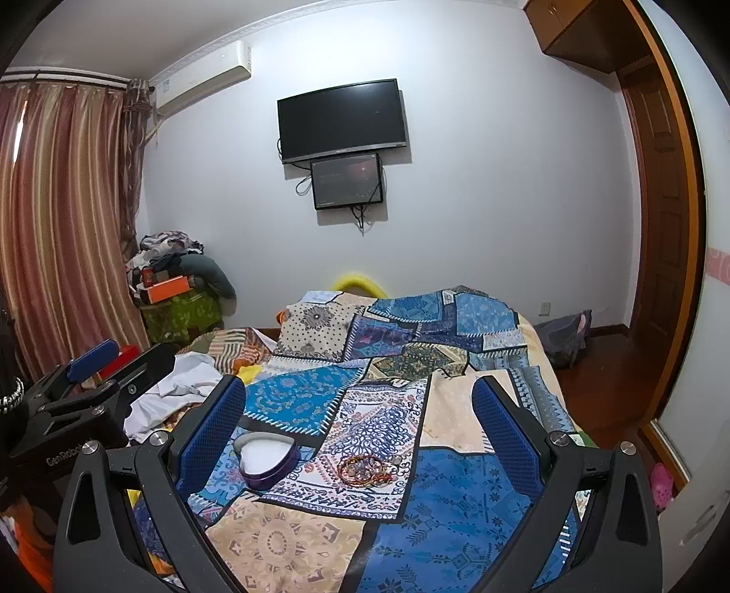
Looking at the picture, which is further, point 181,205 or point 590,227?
point 181,205

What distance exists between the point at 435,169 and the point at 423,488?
1.573 meters

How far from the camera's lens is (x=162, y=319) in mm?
1520

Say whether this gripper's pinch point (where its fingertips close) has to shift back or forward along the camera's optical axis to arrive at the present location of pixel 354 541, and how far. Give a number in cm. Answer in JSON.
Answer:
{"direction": "forward", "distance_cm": 6.4}

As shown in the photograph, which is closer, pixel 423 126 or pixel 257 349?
pixel 257 349

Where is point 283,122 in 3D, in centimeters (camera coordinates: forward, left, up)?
(141.9, 43.5, 108.3)

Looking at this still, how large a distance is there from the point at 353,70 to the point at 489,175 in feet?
3.455

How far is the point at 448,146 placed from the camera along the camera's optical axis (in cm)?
137.9

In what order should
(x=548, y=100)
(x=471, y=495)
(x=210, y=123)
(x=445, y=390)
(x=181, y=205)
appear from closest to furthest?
(x=471, y=495), (x=445, y=390), (x=548, y=100), (x=210, y=123), (x=181, y=205)

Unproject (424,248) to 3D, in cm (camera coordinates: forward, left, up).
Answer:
(160.1, -40.7, 31.4)

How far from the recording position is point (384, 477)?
29.2 cm

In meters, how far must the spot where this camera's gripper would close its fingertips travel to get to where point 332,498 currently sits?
0.230

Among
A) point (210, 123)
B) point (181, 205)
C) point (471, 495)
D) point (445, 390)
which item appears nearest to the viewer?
point (471, 495)

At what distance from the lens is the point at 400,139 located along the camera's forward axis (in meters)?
1.359

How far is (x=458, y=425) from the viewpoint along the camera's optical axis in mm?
386

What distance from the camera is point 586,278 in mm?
1441

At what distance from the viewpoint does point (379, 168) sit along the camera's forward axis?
4.733 ft

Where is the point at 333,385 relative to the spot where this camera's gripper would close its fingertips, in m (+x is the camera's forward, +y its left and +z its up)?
(0.448, 0.048, -0.139)

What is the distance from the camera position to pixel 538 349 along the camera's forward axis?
66.4 centimetres

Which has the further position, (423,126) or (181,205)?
(181,205)

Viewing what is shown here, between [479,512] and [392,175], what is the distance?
62.73 inches

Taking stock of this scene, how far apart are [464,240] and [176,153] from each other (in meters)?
2.181

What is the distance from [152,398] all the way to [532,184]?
212.1 centimetres

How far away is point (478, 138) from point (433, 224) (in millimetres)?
608

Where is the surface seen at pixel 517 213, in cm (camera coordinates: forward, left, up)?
(142.3, -96.3, 52.8)

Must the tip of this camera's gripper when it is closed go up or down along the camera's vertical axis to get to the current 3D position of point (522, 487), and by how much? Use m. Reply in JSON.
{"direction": "down", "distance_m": 0.026}

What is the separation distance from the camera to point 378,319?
0.916m
